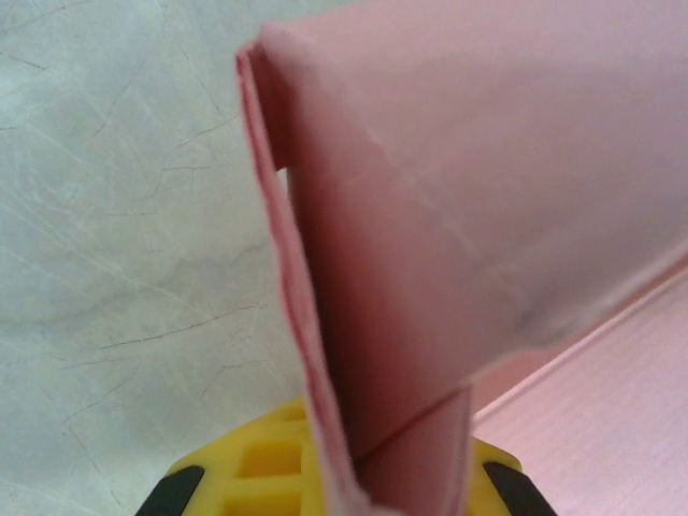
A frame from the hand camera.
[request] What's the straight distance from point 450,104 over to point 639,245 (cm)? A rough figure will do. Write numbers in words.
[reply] eight centimetres
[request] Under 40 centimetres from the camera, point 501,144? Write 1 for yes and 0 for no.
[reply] 1
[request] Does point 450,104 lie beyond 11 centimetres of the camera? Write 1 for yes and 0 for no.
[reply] 1
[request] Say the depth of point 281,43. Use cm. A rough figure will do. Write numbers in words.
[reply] fourteen centimetres
